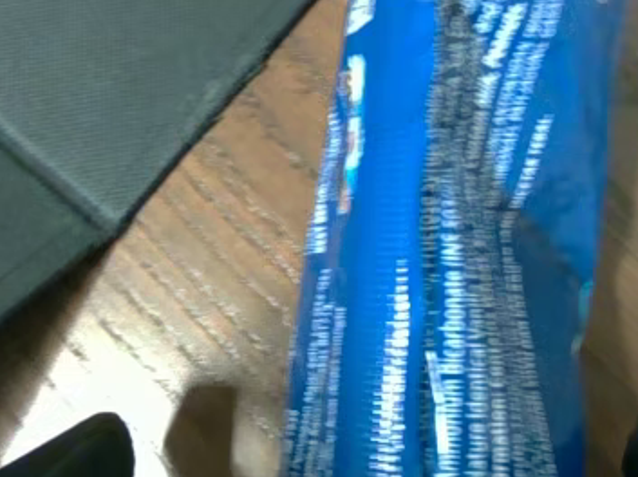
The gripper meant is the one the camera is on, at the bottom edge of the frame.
Q: How far is the blue snack packet at (434,472) laterally from where the fingertips are?
A: 8 millimetres right
